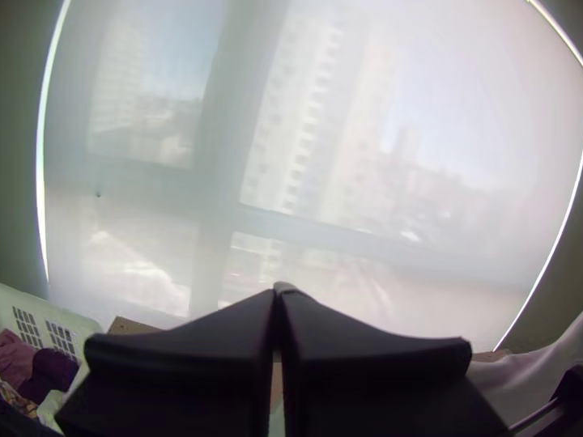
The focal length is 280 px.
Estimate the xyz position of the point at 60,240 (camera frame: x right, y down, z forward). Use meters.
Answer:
(-0.680, 0.063, 0.615)

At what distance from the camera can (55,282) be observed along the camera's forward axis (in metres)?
0.656

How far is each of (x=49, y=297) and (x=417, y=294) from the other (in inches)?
48.65

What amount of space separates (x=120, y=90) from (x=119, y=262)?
45.3 cm

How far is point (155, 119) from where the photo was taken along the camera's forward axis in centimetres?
54.9

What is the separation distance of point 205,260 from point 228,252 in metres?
0.065

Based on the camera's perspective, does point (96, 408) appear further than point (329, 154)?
No

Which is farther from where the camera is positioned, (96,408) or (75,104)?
(75,104)

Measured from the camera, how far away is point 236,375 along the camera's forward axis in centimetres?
3.7

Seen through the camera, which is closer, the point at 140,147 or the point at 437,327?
the point at 140,147

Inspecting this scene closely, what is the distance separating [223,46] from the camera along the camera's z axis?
51.0 cm

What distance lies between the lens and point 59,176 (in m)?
0.558

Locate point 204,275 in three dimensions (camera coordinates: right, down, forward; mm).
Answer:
(-225, 148, 691)

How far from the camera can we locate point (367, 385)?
0.130ft

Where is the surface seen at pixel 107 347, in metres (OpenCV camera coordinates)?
(-0.031, 0.022, 0.036)

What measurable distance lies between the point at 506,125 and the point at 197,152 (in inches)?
33.96

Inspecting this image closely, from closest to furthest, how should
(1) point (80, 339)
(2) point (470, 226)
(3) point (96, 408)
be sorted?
(3) point (96, 408) < (1) point (80, 339) < (2) point (470, 226)

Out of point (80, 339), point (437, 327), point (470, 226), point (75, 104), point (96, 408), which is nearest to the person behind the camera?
point (96, 408)

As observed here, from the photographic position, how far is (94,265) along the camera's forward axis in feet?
2.129

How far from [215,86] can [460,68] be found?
614 millimetres

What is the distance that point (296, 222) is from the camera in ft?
2.192

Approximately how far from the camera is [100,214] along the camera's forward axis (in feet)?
1.987

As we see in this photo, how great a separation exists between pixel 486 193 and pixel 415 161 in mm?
286
